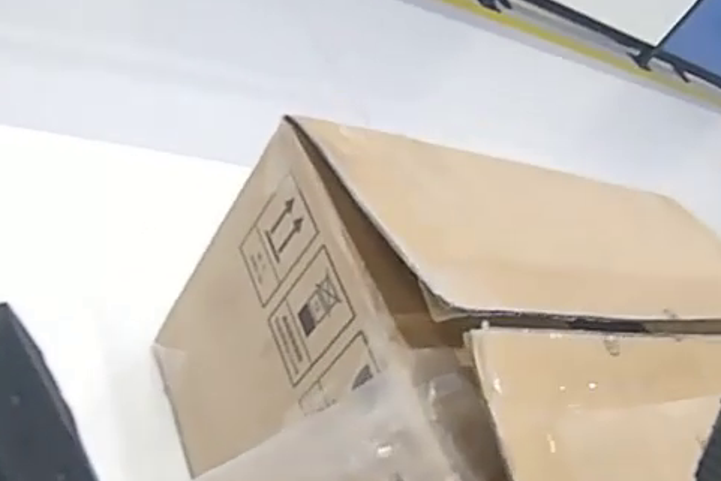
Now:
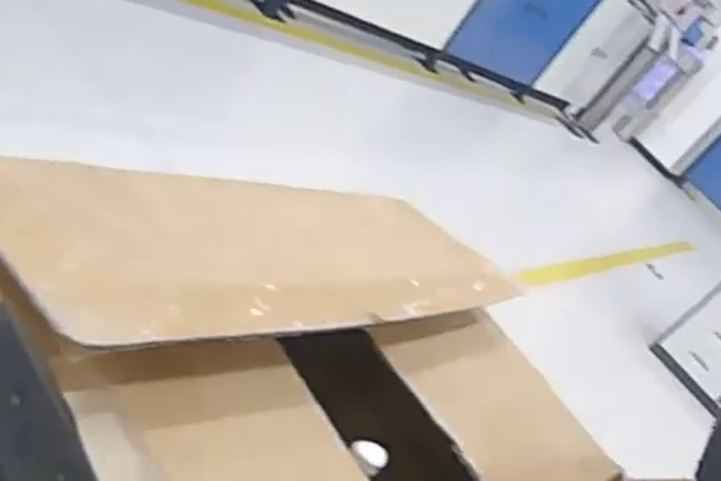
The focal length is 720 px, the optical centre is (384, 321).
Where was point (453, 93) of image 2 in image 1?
[665, 93]
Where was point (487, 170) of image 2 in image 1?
[697, 175]
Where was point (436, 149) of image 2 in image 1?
[644, 148]
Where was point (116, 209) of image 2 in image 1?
[444, 182]
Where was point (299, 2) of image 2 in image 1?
out of view
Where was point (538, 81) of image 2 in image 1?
out of view
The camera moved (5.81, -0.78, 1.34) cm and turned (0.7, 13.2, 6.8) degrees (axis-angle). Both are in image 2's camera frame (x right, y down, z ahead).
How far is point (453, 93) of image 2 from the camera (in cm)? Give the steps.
In image 1: (665, 93)
Lens distortion: small
Corrected for the turn = (665, 93) rotated by (-0.7, -13.2, -6.8) degrees = (460, 95)
Shift in x = 460 - 453 = 7 px, too small to triangulate
Depth by eye ~ 387.3 cm
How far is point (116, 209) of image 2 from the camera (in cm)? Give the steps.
In image 1: (444, 182)
Lens distortion: small
Corrected for the turn = (444, 182) rotated by (-0.7, -13.2, -6.8) degrees = (261, 194)
Shift in x = 261 - 116 = 145 px
Pixels from centre = 261 - 384 = -123 px
Depth = (focal length * move right - pixels from centre * move ahead) / shift = (720 * 5.81 - (-123) * 1.34) / 145 = (4183.2 - (-164.82)) / 145 = 4348.02 / 145 = 30.0 cm
